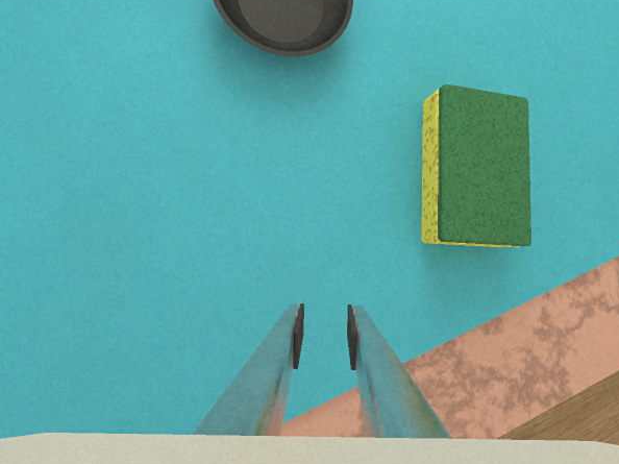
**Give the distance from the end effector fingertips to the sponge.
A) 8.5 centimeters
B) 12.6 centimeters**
B

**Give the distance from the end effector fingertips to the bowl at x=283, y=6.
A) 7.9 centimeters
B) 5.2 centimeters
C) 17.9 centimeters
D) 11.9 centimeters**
C

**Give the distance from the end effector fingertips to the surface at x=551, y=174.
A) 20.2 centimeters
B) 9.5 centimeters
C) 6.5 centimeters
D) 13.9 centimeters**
A

